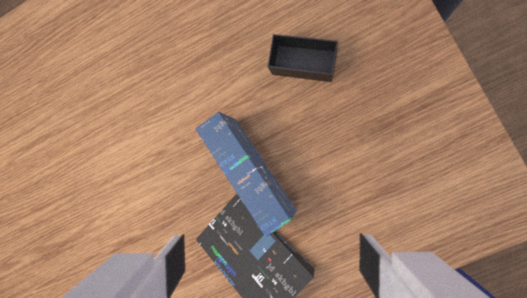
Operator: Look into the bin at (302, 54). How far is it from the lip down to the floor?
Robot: approximately 39 millimeters
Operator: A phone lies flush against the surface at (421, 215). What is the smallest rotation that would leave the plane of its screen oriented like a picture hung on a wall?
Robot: approximately 90 degrees
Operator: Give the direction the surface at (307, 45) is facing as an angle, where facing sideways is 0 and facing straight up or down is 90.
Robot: approximately 0 degrees
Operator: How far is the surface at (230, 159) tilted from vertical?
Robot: approximately 90 degrees
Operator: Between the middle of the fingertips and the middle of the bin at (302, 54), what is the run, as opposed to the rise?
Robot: approximately 177 millimeters
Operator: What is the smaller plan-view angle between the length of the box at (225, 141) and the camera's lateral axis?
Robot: approximately 56 degrees
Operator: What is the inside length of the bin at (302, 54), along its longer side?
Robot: approximately 78 millimeters
